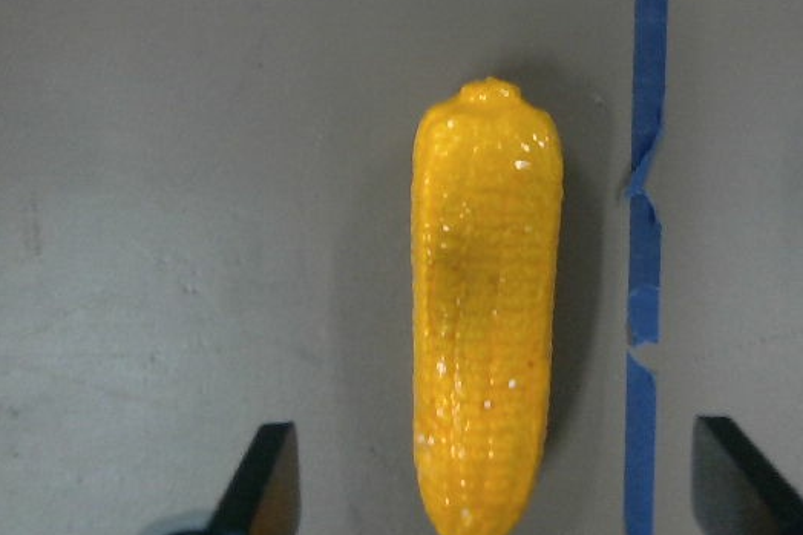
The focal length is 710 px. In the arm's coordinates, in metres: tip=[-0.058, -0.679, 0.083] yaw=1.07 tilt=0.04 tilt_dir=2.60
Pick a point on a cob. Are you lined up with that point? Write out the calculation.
Cob: at (486, 338)
Where the gripper would land: (484, 402)
Gap right in the picture ≈ 0.001 m
Gap up in the picture ≈ 0.017 m
Picture right, in the arm's axes = (cos(yaw), sin(yaw)) = (cos(1.07), sin(1.07)) = (0.480, 0.877)
Picture up, in the arm's axes = (-sin(yaw), cos(yaw)) = (-0.877, 0.480)
Move = gap right × picture right + gap up × picture up = 0.001 × (0.480, 0.877) + 0.017 × (-0.877, 0.480) = (-0.014, 0.009) m
New position = tip + move = (-0.058, -0.679) + (-0.014, 0.009) = (-0.072, -0.670) m
Distance to move = √((-0.014)² + 0.009²) = 0.017 m
Lined up (within 0.02 m)? 0.017 < 0.02, so yes
